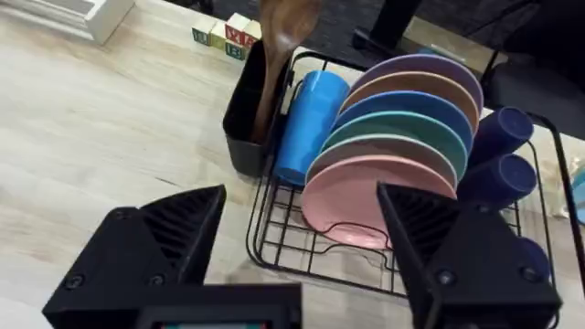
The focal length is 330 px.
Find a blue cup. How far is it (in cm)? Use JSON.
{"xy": [306, 123], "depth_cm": 43.1}
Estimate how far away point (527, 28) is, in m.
1.195
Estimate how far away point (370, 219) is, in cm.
42.8
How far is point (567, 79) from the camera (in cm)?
134.1
